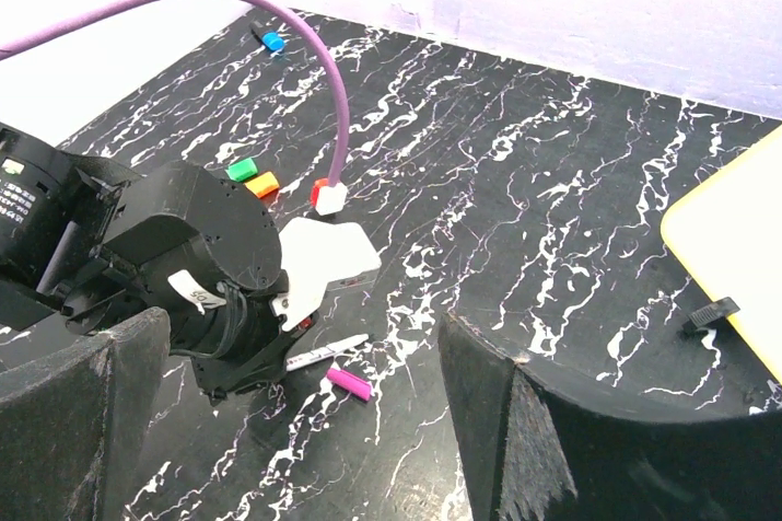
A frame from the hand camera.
Operator: The purple cap at x=340, y=378 closer than 20 inches to the fingertips? Format: JSON
Robot: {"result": true}
Operator: How far is the white pen from the end of the gripper fingers, in inches? Format: JSON
Robot: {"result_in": 11.2}
Operator: Could you estimate how far the orange marker at x=266, y=182 is from the camera, in inches? Format: JSON
Robot: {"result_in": 22.0}
